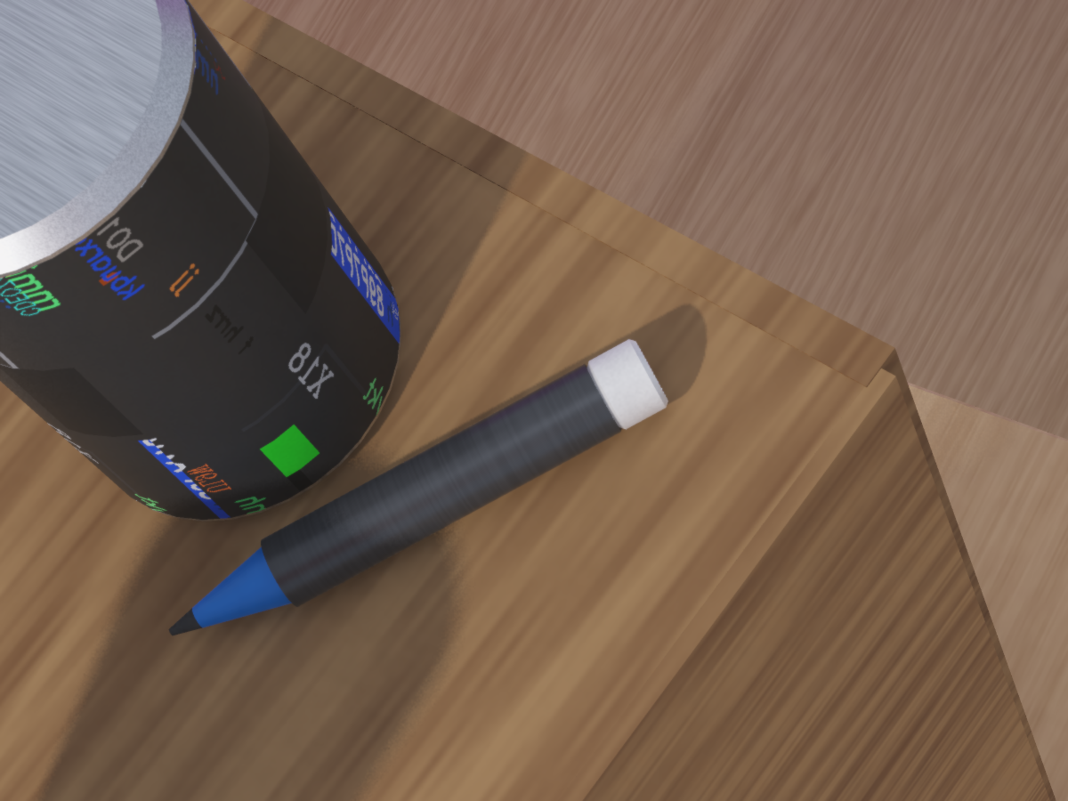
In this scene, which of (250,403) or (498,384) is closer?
(250,403)

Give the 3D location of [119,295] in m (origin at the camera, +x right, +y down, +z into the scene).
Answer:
(-0.073, -0.018, 0.388)

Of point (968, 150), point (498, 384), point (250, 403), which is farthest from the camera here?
point (968, 150)

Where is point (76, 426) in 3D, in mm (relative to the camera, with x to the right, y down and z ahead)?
(-88, 5, 428)

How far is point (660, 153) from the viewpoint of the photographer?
204.3cm

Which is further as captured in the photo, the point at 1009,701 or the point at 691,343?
the point at 1009,701

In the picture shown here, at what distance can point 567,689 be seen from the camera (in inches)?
16.72

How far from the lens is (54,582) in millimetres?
472

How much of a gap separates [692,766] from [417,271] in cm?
12.2

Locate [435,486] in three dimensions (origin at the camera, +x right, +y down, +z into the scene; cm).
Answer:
(-1.9, 1.7, 43.7)

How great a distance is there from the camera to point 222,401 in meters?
0.423

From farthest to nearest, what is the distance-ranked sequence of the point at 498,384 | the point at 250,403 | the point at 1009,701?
the point at 1009,701, the point at 498,384, the point at 250,403

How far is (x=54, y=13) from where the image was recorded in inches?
15.45

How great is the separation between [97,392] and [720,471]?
0.121 m

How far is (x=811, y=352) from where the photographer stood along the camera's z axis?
0.441 meters

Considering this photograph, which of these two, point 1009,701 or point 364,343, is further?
point 1009,701

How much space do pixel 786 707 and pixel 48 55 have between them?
0.672ft

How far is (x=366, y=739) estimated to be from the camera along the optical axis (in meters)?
0.433

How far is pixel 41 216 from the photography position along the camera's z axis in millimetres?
372

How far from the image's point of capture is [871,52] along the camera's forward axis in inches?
79.58

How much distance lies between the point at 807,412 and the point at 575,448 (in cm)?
4.6

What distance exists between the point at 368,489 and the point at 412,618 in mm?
27

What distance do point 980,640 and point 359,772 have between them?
7.42 inches
